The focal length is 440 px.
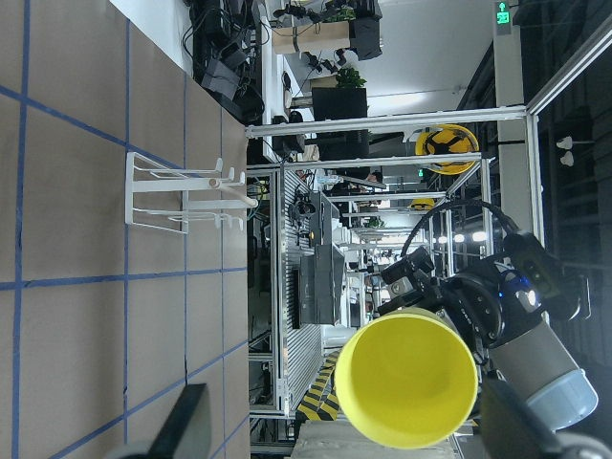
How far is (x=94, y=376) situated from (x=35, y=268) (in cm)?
21.2

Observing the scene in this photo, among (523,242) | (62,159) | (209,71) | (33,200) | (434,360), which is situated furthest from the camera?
(209,71)

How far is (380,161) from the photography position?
6.369 feet

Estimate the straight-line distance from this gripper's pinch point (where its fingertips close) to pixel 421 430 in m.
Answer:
0.12

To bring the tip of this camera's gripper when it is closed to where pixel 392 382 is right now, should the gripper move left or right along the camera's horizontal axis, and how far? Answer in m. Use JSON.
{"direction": "right", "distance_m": 0.040}

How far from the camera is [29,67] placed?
0.58 metres

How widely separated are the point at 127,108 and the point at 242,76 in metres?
0.80

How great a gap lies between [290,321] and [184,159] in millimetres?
1233

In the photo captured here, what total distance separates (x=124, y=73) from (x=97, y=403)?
22.50 inches

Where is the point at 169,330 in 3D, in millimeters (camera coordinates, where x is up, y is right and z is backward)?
(-212, -297, -950)

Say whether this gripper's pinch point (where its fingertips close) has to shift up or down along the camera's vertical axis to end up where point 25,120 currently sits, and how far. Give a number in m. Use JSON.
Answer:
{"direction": "up", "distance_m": 0.201}

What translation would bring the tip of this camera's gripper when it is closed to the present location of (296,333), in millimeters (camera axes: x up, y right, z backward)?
(-451, -71, -2051)

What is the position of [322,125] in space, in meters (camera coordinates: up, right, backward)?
(0.351, 0.047, -1.475)

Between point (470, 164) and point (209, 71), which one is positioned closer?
point (209, 71)

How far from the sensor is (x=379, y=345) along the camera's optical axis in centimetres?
27.9

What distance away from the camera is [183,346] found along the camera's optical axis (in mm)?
1010

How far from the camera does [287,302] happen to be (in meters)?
2.04

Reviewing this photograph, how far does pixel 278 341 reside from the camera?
1.95 metres

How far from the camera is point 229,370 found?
1.30 m

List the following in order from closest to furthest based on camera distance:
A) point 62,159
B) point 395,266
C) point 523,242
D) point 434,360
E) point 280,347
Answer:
point 434,360 → point 395,266 → point 523,242 → point 62,159 → point 280,347

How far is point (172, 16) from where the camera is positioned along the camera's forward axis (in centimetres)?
116.5

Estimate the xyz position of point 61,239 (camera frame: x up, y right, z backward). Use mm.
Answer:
(-12, -355, -637)

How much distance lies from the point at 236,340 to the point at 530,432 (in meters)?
1.31

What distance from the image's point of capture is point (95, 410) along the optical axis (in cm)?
69.7

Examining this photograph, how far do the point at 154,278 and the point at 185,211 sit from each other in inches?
7.73

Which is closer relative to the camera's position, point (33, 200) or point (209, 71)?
point (33, 200)
